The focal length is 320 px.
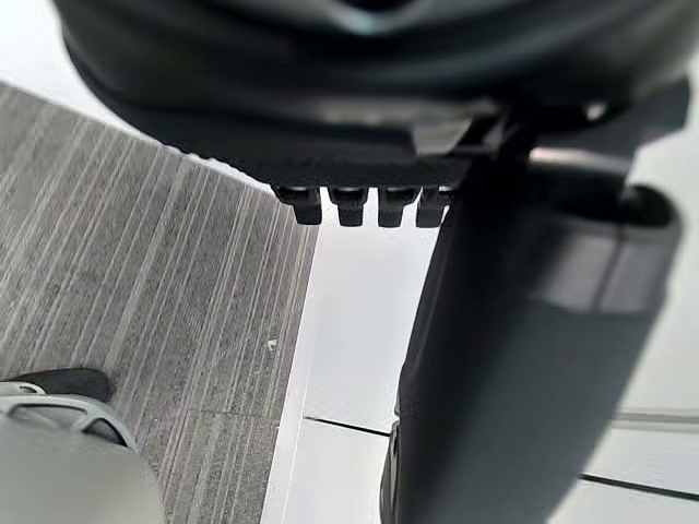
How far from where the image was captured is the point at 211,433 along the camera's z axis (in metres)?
0.539

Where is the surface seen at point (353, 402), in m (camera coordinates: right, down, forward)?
(-0.010, 0.152, 0.399)

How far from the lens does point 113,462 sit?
164 mm

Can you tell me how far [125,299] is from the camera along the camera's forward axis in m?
0.520

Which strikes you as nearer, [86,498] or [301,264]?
[86,498]

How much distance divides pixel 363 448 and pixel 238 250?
1.447 feet

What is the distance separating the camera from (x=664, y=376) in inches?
6.04

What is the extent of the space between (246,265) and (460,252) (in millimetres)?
634

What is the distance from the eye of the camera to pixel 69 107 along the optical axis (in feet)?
1.772

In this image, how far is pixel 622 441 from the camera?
0.159m

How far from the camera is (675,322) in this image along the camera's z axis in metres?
0.156

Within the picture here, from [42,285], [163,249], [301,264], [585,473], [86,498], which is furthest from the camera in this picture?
[301,264]

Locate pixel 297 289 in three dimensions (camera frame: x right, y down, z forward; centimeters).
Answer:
(-13.4, 2.4, 68.0)

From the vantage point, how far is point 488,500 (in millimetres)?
52

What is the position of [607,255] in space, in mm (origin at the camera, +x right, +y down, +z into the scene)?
(30, -3, 39)

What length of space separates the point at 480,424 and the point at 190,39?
0.223 ft

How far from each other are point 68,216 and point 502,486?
67.3 cm

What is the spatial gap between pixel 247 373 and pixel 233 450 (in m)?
0.124

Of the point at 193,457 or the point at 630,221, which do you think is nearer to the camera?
the point at 630,221

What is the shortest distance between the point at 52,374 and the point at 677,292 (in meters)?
0.655

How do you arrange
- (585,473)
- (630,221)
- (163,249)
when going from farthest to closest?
1. (163,249)
2. (585,473)
3. (630,221)

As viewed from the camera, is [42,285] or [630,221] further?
[42,285]

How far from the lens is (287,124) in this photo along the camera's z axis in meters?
0.051
